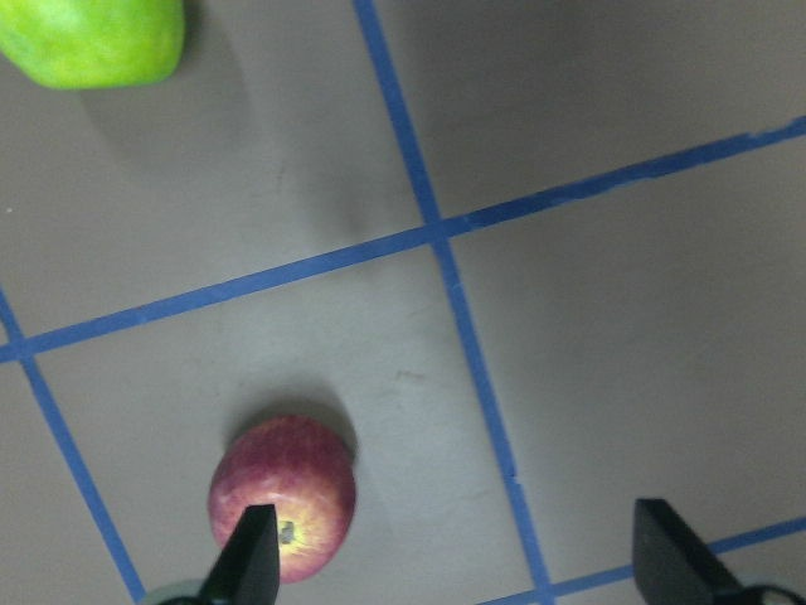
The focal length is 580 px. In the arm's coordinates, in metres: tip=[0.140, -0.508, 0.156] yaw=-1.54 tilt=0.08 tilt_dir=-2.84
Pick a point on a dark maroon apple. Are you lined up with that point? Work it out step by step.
Dark maroon apple: at (290, 463)
Spot straight below the gripper: (423, 349)
Error right in the picture ≈ -0.067 m
Error up in the picture ≈ -0.039 m
Picture right, in the arm's axes = (cos(yaw), sin(yaw)) = (cos(-1.54), sin(-1.54)) = (0.031, -1.000)
Picture up, in the arm's axes = (-sin(yaw), cos(yaw)) = (1.000, 0.031)
Move = error right * picture right + error up * picture up = -0.067 * (0.031, -1.000) + (-0.039) * (1.000, 0.031) = (-0.041, 0.066) m
New position = tip + move = (0.140, -0.508) + (-0.041, 0.066) = (0.099, -0.442) m
Distance to move = sqrt((-0.041)^2 + 0.066^2) = 0.078 m
Lined up (within 0.02 m)? 0.078 >= 0.02, so no
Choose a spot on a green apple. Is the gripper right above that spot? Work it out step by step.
Green apple: at (66, 43)
Spot straight below the gripper: (423, 349)
Error right in the picture ≈ -0.140 m
Error up in the picture ≈ 0.147 m
Picture right, in the arm's axes = (cos(yaw), sin(yaw)) = (cos(-1.54), sin(-1.54)) = (0.031, -1.000)
Picture up, in the arm's axes = (-sin(yaw), cos(yaw)) = (1.000, 0.031)
Move = error right * picture right + error up * picture up = -0.140 * (0.031, -1.000) + 0.147 * (1.000, 0.031) = (0.143, 0.145) m
New position = tip + move = (0.140, -0.508) + (0.143, 0.145) = (0.283, -0.363) m
Distance to move = sqrt(0.143^2 + 0.145^2) = 0.204 m
Lined up (within 0.02 m)? 0.204 >= 0.02, so no
